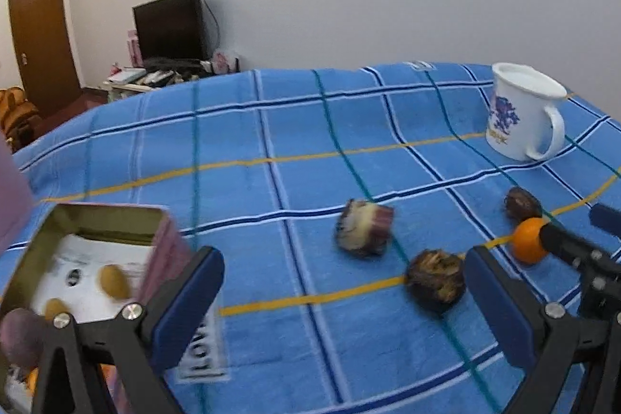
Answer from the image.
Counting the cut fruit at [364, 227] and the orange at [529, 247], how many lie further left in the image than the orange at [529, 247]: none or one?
One
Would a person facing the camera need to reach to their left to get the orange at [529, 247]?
Yes
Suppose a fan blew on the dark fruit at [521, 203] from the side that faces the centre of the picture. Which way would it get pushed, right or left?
Right
